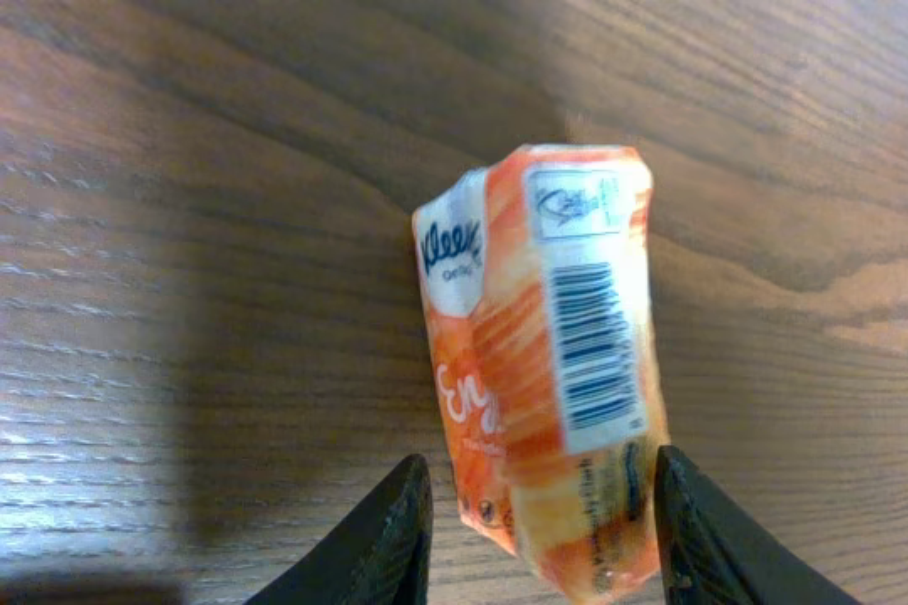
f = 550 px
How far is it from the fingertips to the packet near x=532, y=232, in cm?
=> 4.7
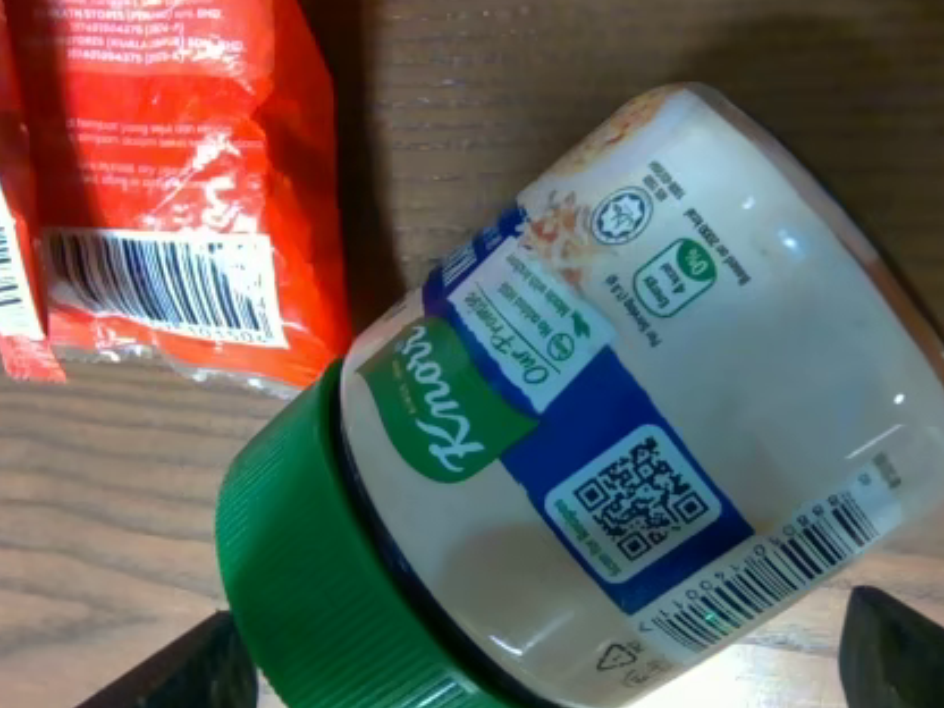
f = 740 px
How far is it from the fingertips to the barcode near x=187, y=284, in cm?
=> 8.3
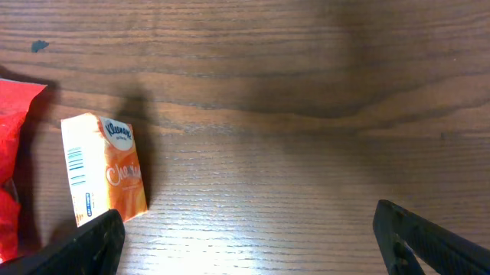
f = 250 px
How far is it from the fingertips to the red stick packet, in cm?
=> 21.6
